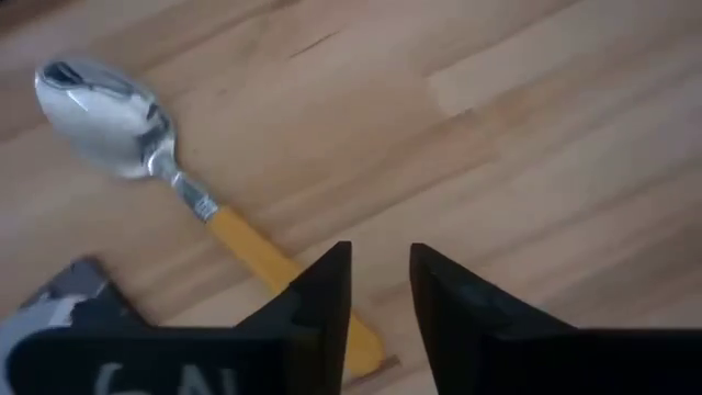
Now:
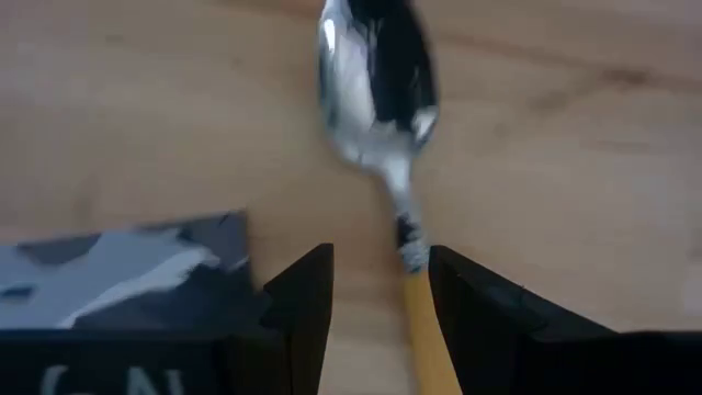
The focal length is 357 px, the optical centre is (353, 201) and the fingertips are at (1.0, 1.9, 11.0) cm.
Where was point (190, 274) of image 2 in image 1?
[72, 316]
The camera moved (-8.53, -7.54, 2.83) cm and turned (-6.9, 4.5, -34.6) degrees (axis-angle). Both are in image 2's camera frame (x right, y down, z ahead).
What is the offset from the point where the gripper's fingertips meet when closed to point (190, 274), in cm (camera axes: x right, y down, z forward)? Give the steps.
Match in image 1: (72, 316)
Lens distortion: small
Without the rotation = (72, 316) rotated by (6.9, -4.5, 34.6) degrees = (21, 81)
Disparity in y = 81 - 274 = -193 px
Pixels from centre = 81 - 201 = -120 px
Depth = (focal length * move down - pixels from centre * move ahead) / disparity = (357 * (-7.54) - (-120) * 2.83) / (-193) = (-2691.78 - (-339.6)) / (-193) = -2352.18 / (-193) = 12.2 cm
Right of the camera = (x - centre x) * depth / focal length = (190 - 353) * 12.2 / 357 = -5.6 cm
Down from the camera = (y - centre y) * depth / focal length = (274 - 201) * 12.2 / 357 = 2.5 cm
From the fingertips = (right, down, depth) - fingertips = (-5.6, 2.5, 12.2) - (1.0, 1.9, 11.0) = (-6.6, 0.6, 1.2) cm
Would closing now pinch that exact spot? no
